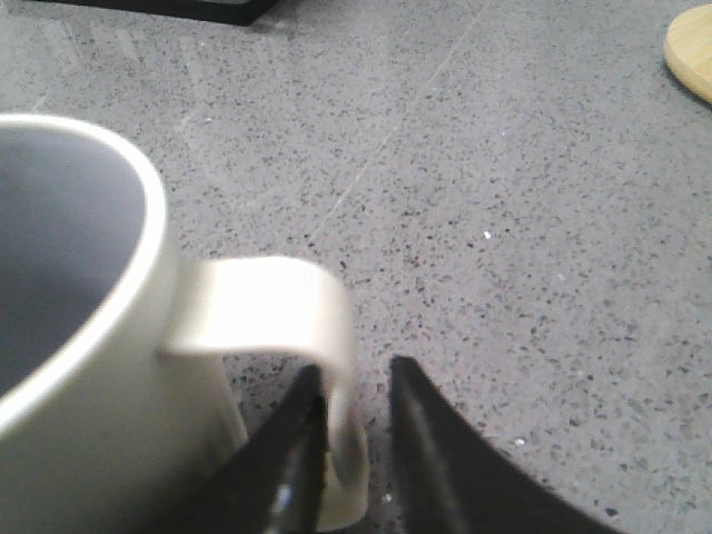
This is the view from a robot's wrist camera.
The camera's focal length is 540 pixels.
(1) How far is the cup from me, looking through this camera?
A) 0.12 m
B) 0.06 m
C) 0.18 m
D) 0.08 m
Solution: B
(2) How should I move, left or right, to get my gripper in line with the cup?
A) right
B) left
Solution: B
